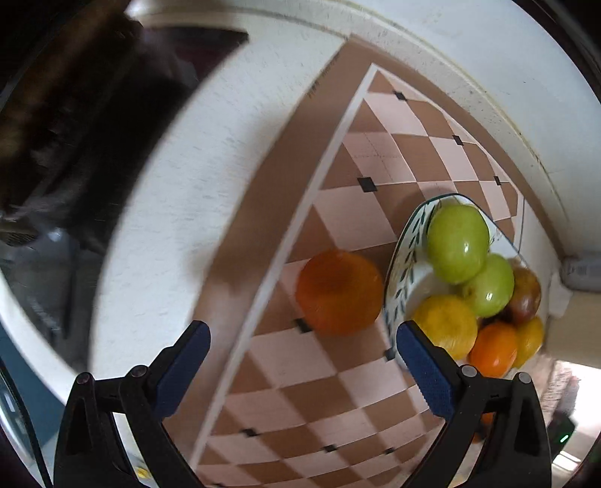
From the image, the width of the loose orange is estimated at 5.2 centimetres.
